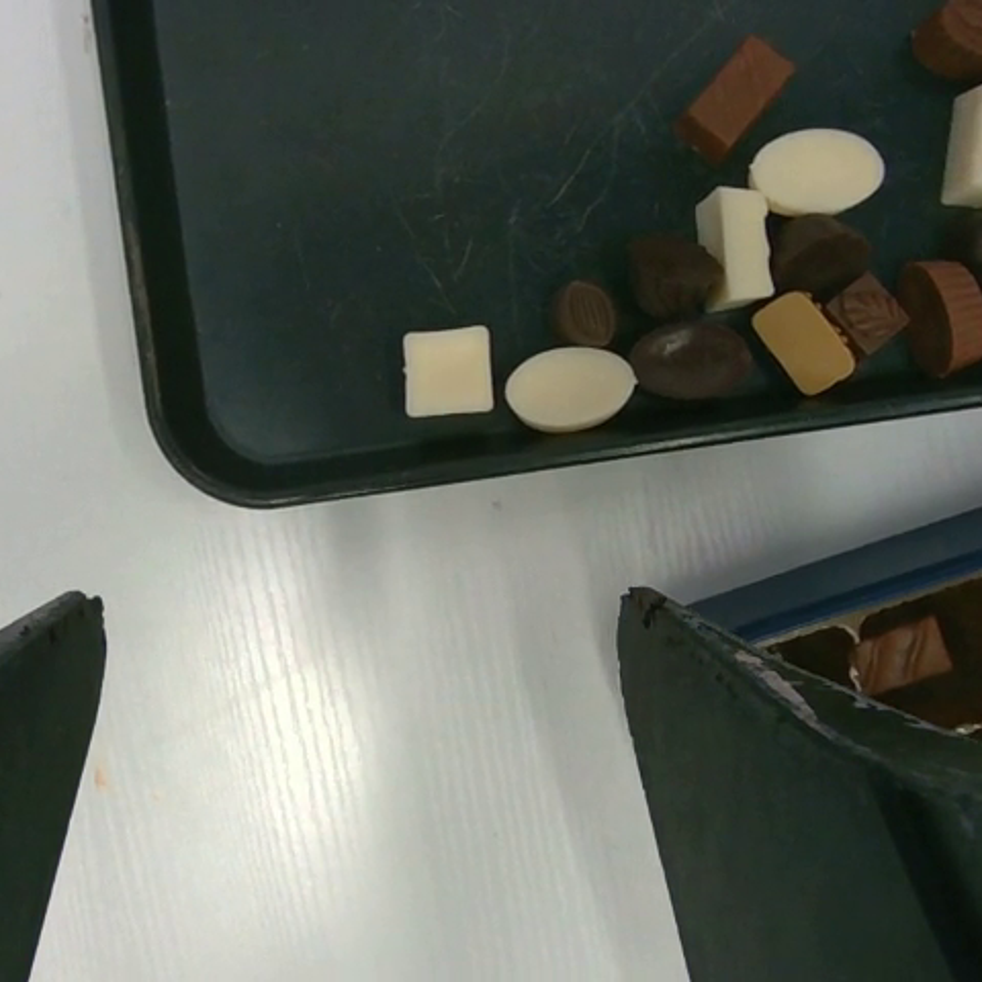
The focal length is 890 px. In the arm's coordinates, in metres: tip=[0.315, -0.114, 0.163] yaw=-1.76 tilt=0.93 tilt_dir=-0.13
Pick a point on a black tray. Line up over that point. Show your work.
Black tray: at (402, 158)
Spot straight below the gripper: (402, 569)
Offset right in the image ≈ 0.002 m
Offset up in the image ≈ 0.140 m
Image right, in the arm's axes = (cos(yaw), sin(yaw)) = (cos(-1.76), sin(-1.76)) = (-0.188, -0.982)
Image up, in the arm's axes = (-sin(yaw), cos(yaw)) = (0.982, -0.188)
Move = offset right × image right + offset up × image up = 0.002 × (-0.188, -0.982) + 0.140 × (0.982, -0.188) = (0.137, -0.028) m
Target = tip + move = (0.315, -0.114) + (0.137, -0.028) = (0.452, -0.142) m
Length of the move = √(0.137² + (-0.028)²) = 0.140 m
Lined up before moving (within 0.02 m)? 0.140 ≥ 0.02, so no
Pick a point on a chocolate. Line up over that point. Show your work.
Chocolate: at (737, 97)
Spot straight below the gripper: (402, 569)
Offset right in the image ≈ 0.110 m
Offset up in the image ≈ 0.149 m
Image right, in the arm's axes = (cos(yaw), sin(yaw)) = (cos(-1.76), sin(-1.76)) = (-0.188, -0.982)
Image up, in the arm's axes = (-sin(yaw), cos(yaw)) = (0.982, -0.188)
Move = offset right × image right + offset up × image up = 0.110 × (-0.188, -0.982) + 0.149 × (0.982, -0.188) = (0.126, -0.136) m
Target = tip + move = (0.315, -0.114) + (0.126, -0.136) = (0.441, -0.250) m
Length of the move = √(0.126² + (-0.136)²) = 0.185 m
Lined up before moving (within 0.02 m)? 0.185 ≥ 0.02, so no
